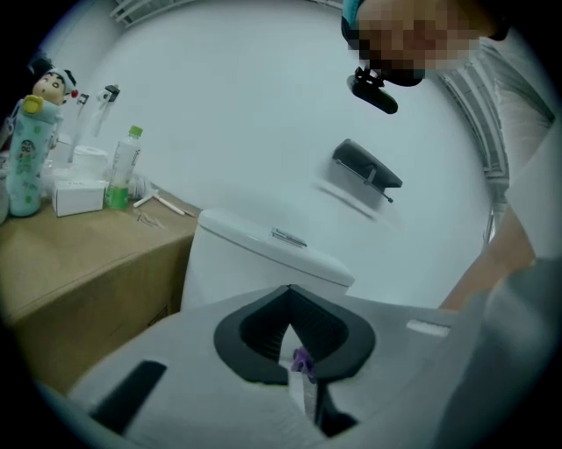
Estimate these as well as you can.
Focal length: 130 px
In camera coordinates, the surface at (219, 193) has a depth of 46.3 centimeters.
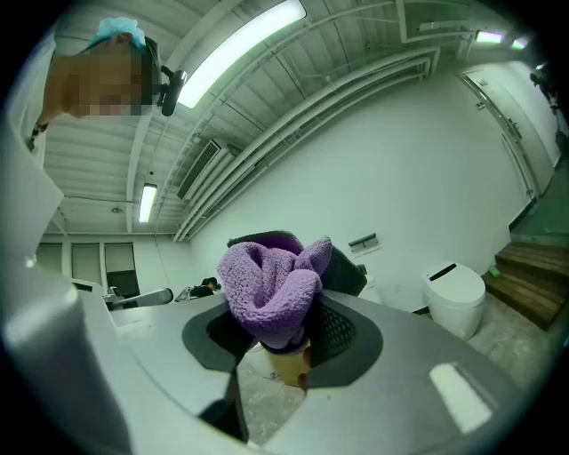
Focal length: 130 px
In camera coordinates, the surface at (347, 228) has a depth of 140.5 centimeters.
